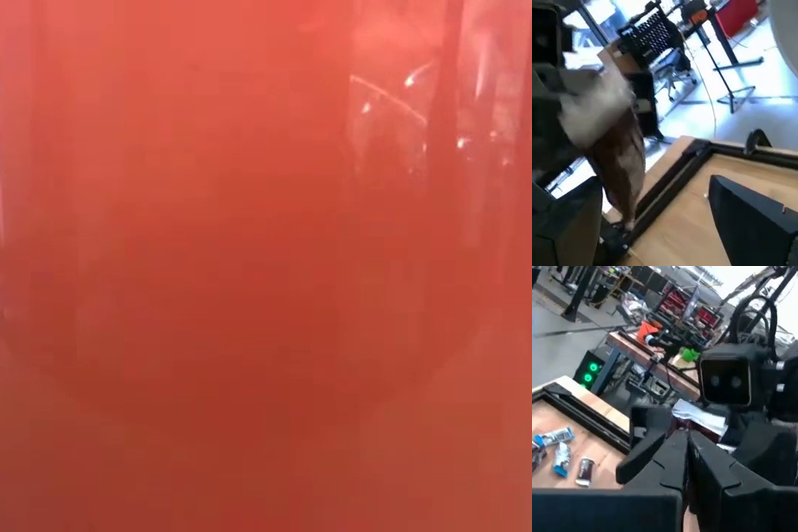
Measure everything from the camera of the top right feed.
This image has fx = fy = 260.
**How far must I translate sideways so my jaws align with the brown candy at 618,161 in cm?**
Left: 1.8 centimeters

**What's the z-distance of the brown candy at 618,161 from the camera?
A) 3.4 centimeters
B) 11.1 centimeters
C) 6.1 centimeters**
B)

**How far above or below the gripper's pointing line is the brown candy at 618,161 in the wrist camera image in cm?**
Up: 0.9 centimeters

